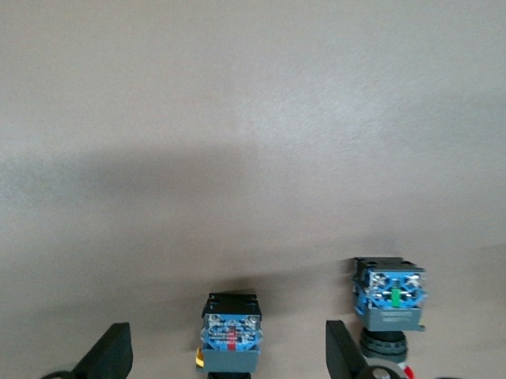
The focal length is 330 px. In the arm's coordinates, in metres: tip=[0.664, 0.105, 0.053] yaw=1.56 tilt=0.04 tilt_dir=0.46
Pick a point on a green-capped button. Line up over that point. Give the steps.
Green-capped button: pixel (229, 328)
Where the gripper would land: (231, 283)
Offset right in the picture: about -0.001 m
Offset up in the picture: about -0.017 m
Picture right, in the arm's axes = (cos(yaw), sin(yaw)) = (cos(1.56), sin(1.56)) = (0.011, 1.000)
Picture up, in the arm's axes = (-sin(yaw), cos(yaw)) = (-1.000, 0.011)
Move = offset right * picture right + offset up * picture up = -0.001 * (0.011, 1.000) + (-0.017) * (-1.000, 0.011) = (0.017, -0.001) m
Target = tip + move = (0.664, 0.105) + (0.017, -0.001) = (0.681, 0.104) m
Distance to move = sqrt(0.017^2 + (-0.001)^2) = 0.017 m
Lined up before moving (within 0.02 m)? 0.017 < 0.02, so yes
